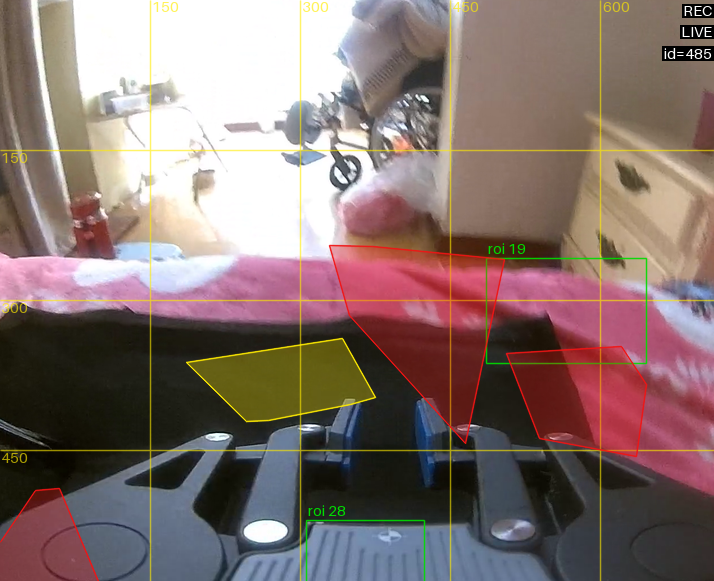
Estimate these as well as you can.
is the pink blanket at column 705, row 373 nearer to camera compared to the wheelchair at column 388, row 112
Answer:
yes
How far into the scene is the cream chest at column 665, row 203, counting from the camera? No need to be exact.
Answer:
63 cm
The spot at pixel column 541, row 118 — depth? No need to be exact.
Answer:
108 cm
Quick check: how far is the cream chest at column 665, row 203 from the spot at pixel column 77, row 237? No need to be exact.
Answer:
112 cm
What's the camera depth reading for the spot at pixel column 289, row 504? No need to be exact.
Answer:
6 cm
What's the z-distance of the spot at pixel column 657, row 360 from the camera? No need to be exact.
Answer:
27 cm
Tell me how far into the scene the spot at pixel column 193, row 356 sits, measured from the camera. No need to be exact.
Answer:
28 cm
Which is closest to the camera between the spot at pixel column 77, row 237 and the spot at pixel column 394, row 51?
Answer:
the spot at pixel column 77, row 237
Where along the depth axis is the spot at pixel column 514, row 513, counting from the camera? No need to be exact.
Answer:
6 cm
